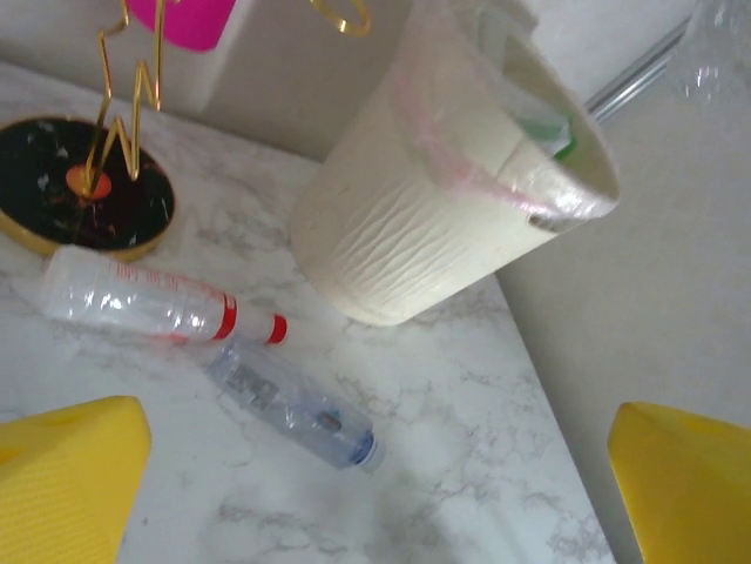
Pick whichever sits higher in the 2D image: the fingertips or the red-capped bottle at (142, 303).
In the 2D image, the red-capped bottle at (142, 303) appears higher than the fingertips.

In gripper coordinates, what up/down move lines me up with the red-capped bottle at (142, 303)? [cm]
Go 12.0 cm down.

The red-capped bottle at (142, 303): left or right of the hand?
Looks like left.

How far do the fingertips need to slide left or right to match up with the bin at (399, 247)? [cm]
From here, 1.8 cm right.

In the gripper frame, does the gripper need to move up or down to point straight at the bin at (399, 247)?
It's down.

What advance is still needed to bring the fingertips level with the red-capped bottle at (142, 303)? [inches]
Around 9.1 in forward.

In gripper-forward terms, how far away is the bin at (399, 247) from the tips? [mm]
Around 352 mm forward.

